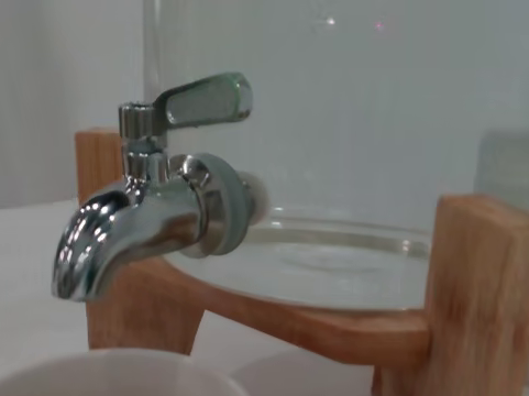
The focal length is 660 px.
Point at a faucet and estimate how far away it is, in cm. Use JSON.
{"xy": [188, 204], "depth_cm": 20.1}
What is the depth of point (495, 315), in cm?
17.8
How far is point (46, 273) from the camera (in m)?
0.51
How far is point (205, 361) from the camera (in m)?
0.39
